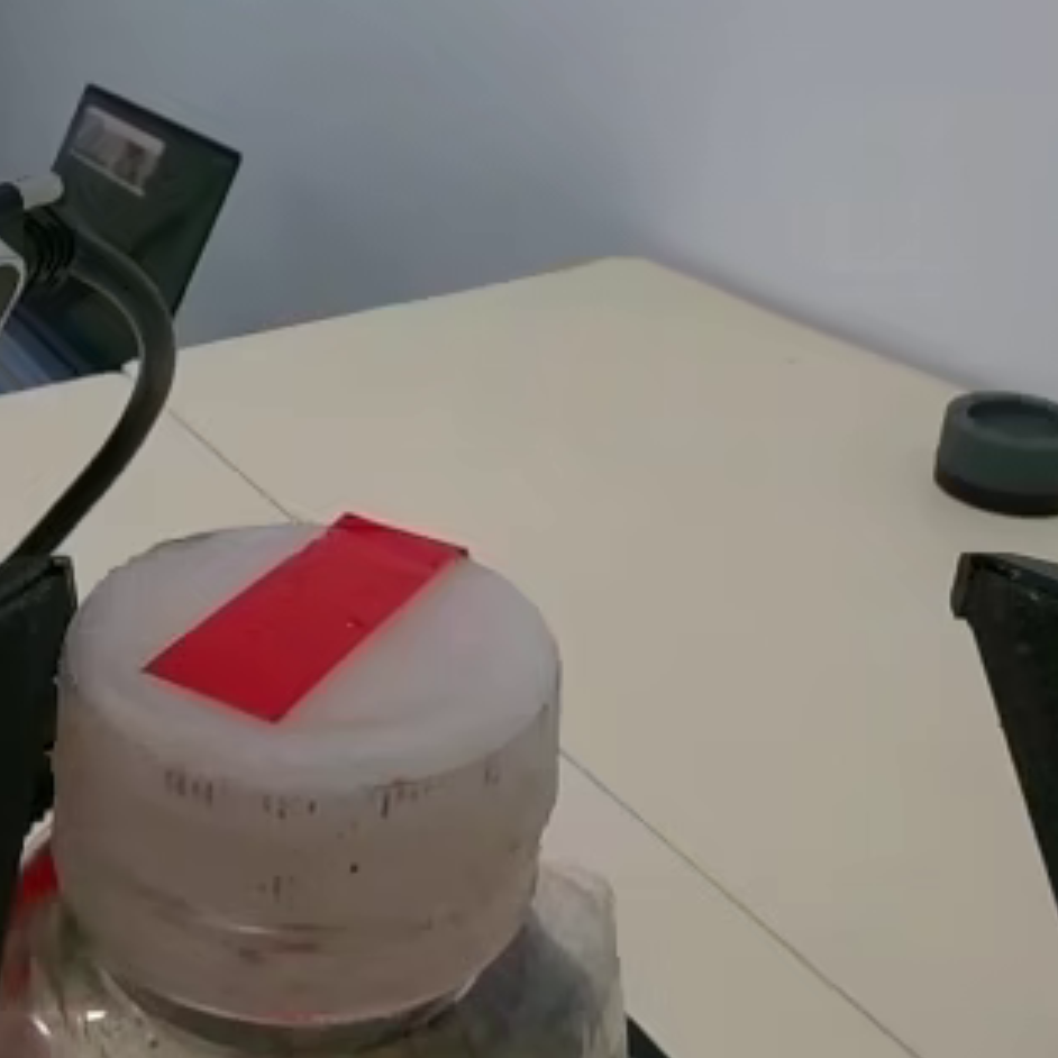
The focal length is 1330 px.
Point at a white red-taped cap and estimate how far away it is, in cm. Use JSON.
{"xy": [315, 867], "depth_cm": 9.0}
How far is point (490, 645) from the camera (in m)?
0.103
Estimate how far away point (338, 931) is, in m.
0.092
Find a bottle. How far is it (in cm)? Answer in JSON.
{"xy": [315, 992], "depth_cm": 9.4}
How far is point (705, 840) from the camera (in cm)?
40.6
